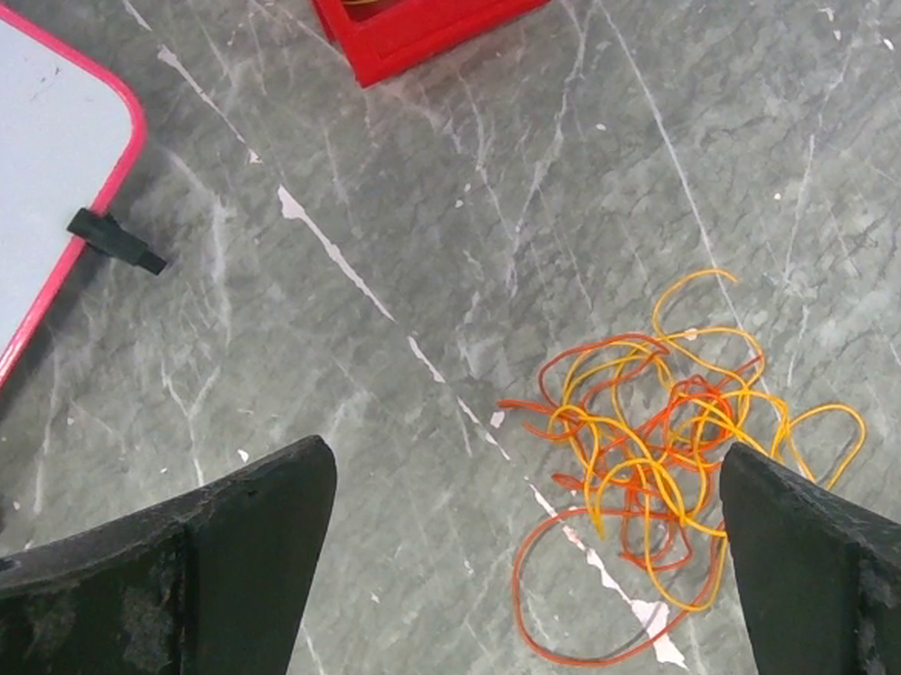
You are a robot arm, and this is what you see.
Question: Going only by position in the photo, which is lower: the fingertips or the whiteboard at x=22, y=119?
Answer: In the photo, the fingertips appear lower than the whiteboard at x=22, y=119.

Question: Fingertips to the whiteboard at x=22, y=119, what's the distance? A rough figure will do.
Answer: The whiteboard at x=22, y=119 is 12 inches away.

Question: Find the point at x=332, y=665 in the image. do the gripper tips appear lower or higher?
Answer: The gripper tips are higher in the image.

